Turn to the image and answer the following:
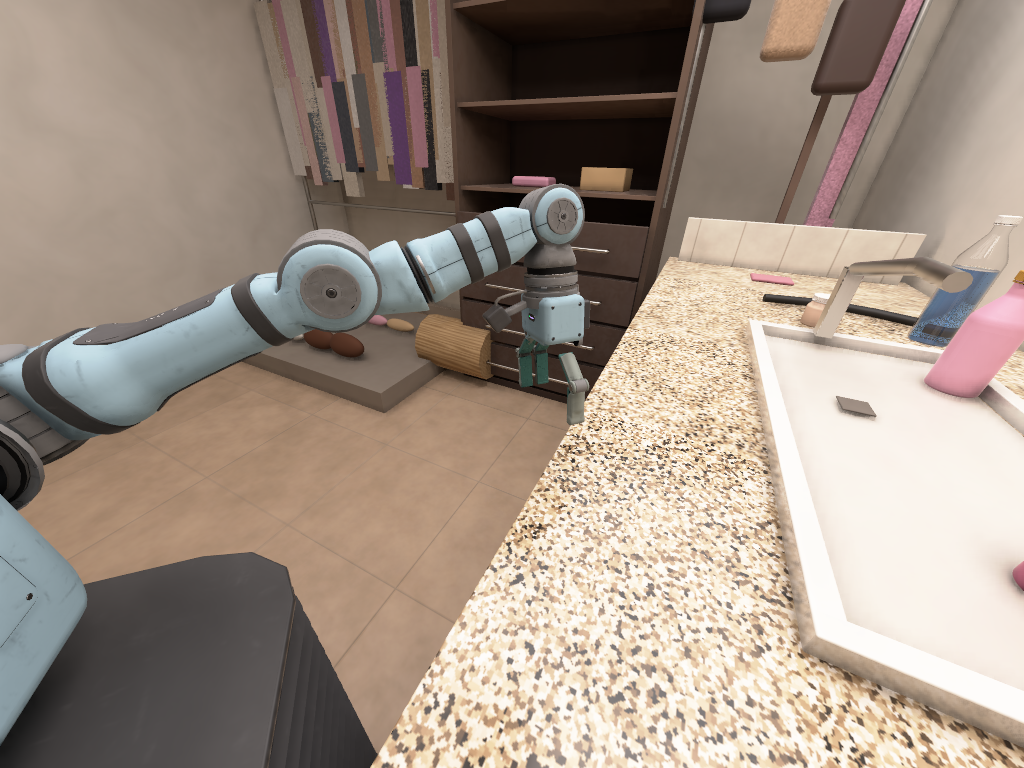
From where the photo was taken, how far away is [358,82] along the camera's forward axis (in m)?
2.32

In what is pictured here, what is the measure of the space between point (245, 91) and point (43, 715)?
3.52 metres

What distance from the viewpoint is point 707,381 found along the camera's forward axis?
661 millimetres

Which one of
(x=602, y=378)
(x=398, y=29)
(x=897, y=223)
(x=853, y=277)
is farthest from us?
(x=398, y=29)

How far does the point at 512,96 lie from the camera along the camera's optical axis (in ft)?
6.97

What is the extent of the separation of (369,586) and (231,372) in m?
2.02

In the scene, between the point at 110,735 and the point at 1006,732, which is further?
the point at 110,735

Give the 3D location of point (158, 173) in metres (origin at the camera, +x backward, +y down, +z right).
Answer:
(-2.217, -1.294, -2.174)

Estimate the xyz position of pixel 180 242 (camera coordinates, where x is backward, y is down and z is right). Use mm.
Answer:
(-2392, -939, -2200)

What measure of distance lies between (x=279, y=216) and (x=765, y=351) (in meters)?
3.48

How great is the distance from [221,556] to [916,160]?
2.51m

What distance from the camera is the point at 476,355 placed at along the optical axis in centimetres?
215.7

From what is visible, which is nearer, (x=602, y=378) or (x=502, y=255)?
(x=502, y=255)

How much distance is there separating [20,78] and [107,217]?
0.61 meters

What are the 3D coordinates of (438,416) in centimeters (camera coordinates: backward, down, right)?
(-207.3, 18.7, -42.3)

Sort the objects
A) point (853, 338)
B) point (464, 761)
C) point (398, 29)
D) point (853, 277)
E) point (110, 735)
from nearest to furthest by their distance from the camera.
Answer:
point (464, 761)
point (110, 735)
point (853, 277)
point (853, 338)
point (398, 29)

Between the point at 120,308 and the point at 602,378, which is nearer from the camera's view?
the point at 602,378

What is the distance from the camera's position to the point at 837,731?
24.8cm

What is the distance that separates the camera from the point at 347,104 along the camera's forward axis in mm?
2420

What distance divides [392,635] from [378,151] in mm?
2790

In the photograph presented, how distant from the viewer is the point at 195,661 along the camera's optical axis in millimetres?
310

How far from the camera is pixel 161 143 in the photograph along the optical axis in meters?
2.20

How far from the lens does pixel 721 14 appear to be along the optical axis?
1242 mm
